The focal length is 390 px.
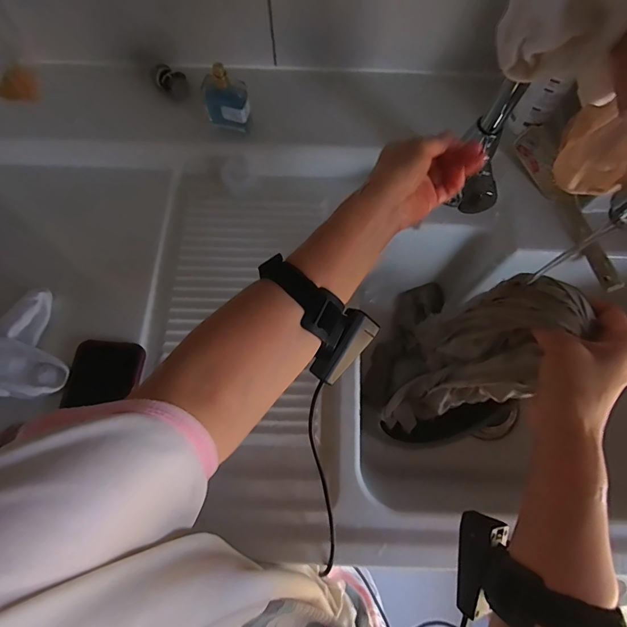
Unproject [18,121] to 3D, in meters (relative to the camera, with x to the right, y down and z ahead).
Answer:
(-0.426, -0.277, 0.559)

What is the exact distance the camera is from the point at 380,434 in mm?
630

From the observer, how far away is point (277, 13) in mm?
497

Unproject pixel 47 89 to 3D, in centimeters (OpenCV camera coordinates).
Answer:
(-38.3, -32.2, 55.7)

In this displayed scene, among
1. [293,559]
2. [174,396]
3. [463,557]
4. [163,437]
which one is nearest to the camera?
[163,437]

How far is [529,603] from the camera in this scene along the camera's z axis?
0.799 ft

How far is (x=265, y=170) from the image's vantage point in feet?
1.755

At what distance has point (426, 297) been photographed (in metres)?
0.652

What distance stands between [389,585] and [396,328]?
455 millimetres

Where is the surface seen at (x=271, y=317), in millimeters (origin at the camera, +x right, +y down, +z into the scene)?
(-30, 3, 280)

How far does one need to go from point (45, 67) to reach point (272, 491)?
643 millimetres

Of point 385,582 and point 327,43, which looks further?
point 385,582

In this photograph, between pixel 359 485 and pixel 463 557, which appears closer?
pixel 463 557

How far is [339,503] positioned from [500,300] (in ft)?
0.847

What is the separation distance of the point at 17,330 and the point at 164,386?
1.068ft

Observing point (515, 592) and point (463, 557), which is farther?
point (463, 557)

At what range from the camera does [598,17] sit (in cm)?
18.5

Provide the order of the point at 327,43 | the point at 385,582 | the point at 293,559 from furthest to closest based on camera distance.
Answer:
the point at 385,582, the point at 327,43, the point at 293,559

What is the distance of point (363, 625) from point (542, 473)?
0.244m

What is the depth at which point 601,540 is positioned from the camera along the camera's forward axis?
24.2 centimetres

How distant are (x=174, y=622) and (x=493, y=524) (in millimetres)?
238

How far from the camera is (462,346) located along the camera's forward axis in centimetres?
42.0

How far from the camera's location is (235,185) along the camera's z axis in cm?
53.5
